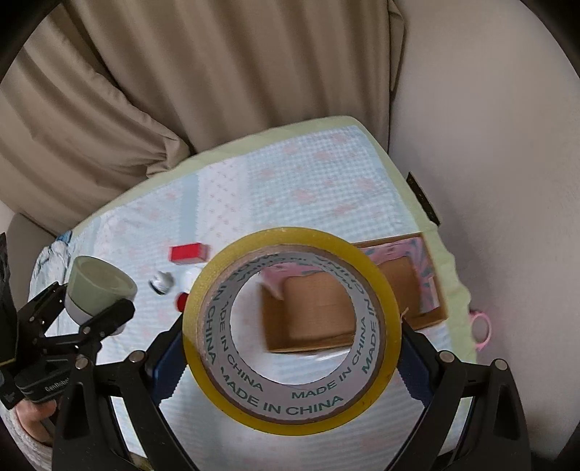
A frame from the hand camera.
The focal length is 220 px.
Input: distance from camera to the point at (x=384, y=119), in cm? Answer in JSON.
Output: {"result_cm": 70}
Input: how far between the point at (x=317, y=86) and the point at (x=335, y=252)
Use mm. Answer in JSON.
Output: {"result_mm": 852}
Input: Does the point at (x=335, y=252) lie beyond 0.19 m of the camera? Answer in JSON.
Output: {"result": false}
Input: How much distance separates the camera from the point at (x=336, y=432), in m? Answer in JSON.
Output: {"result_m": 0.32}
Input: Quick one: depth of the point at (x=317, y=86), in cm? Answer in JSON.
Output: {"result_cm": 68}
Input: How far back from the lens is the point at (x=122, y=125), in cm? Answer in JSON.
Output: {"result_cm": 53}
